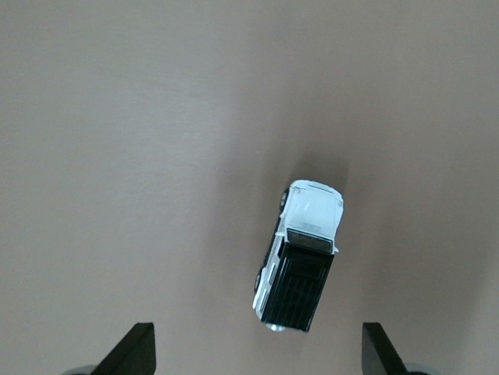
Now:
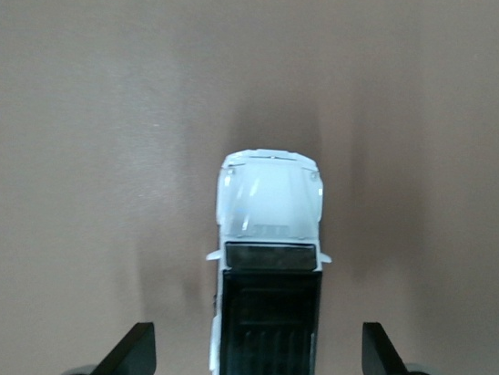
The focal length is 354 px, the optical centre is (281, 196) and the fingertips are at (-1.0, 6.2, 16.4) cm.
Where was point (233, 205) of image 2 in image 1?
[295, 210]
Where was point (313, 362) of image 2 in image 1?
[318, 301]
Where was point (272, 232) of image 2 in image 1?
[312, 228]
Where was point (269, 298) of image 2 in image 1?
[305, 262]
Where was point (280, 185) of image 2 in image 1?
[322, 205]
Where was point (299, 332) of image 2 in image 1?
[315, 283]
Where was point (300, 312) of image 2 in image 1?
[318, 273]
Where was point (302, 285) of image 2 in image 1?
[323, 259]
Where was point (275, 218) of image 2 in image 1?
[315, 222]
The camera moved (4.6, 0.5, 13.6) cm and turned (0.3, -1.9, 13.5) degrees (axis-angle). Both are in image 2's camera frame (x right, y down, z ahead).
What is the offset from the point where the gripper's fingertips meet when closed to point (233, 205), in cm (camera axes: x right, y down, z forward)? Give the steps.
In image 1: (295, 210)
Lens distortion: small
With the camera's turn undone = (295, 210) rotated by (-0.3, 1.9, -13.5) degrees = (310, 207)
Disparity in x = 310 - 233 = 77 px
Pixels from centre = 310 - 281 = 29 px
Depth = (focal length · move right - pixels from centre · move ahead) / disparity = (354 · 4.6 - 29 · 13.6) / 77 = (1628.4 - 394.4) / 77 = 1234 / 77 = 16.0 cm
Right of the camera = (x - centre x) · depth / focal length = (233 - 281) · 16.0 / 354 = -2.2 cm
Down from the camera = (y - centre y) · depth / focal length = (205 - 196) · 16.0 / 354 = 0.4 cm
From the fingertips = (right, down, depth) - fingertips = (-2.2, 0.4, 16.0) - (-1.0, 6.2, 16.4) = (-1.2, -5.8, -0.4) cm
Would closing now pinch that exact spot? no
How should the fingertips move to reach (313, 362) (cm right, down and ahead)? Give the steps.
In image 1: (318, 301)
Lens distortion: small
With the camera's turn undone = (318, 301) rotated by (-0.3, 1.9, -13.5) degrees = (354, 291)
Disparity in y = 291 - 362 = -71 px
Pixels from centre = 291 - 196 = 95 px
Depth = (focal length · move down - pixels from centre · move ahead) / disparity = (354 · 0.5 - 95 · 13.6) / (-71) = (177 - 1292) / (-71) = -1115 / (-71) = 15.7 cm
Right of the camera = (x - centre x) · depth / focal length = (313 - 281) · 15.7 / 354 = 1.4 cm
Down from the camera = (y - centre y) · depth / focal length = (362 - 196) · 15.7 / 354 = 7.4 cm
From the fingertips = (right, down, depth) - fingertips = (1.4, 7.4, 15.7) - (-1.0, 6.2, 16.4) = (2.4, 1.2, -0.7) cm
Would closing now pinch that exact spot? maybe
